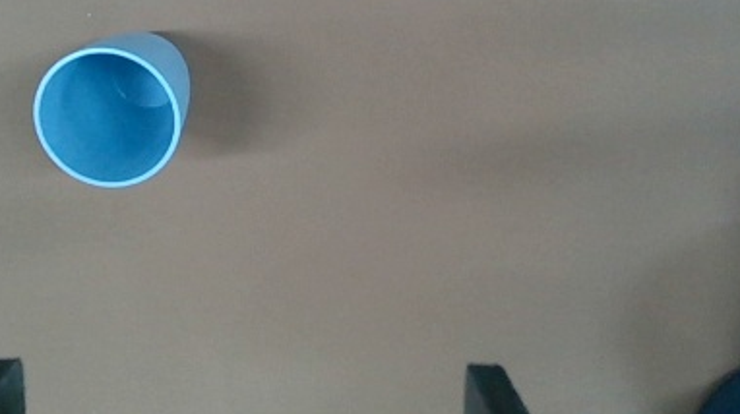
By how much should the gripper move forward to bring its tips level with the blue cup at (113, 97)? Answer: About 339 millimetres
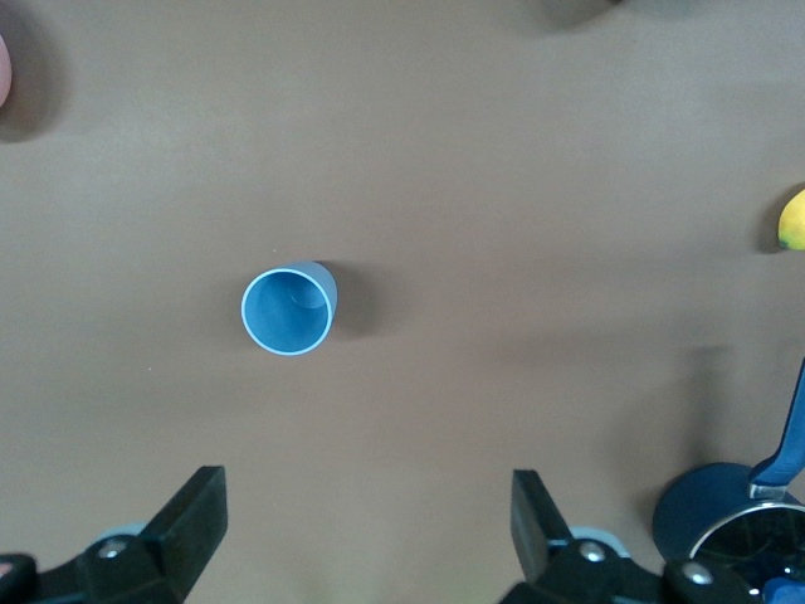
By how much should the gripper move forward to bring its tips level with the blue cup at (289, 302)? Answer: About 360 millimetres
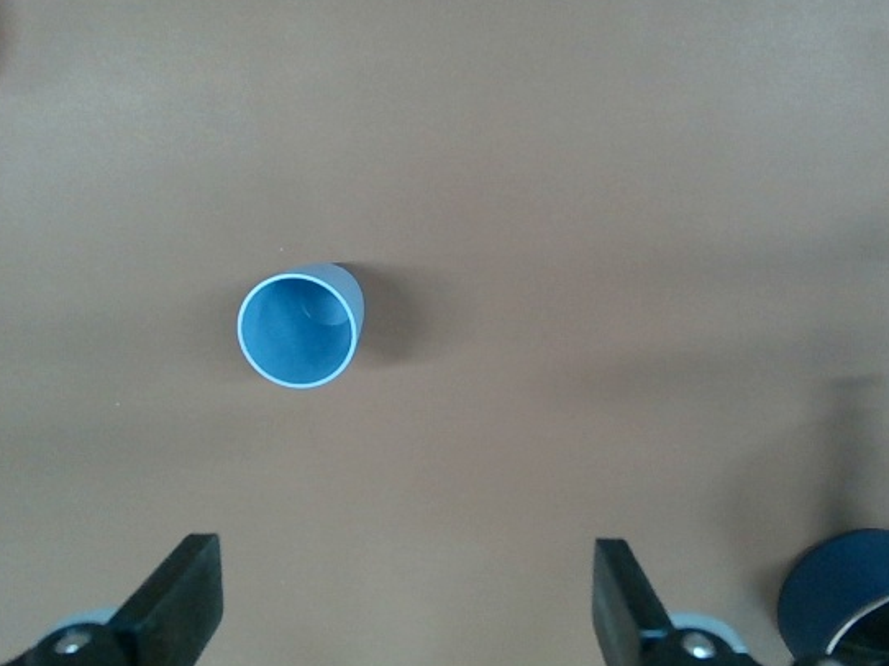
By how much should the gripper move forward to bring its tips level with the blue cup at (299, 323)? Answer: About 348 millimetres
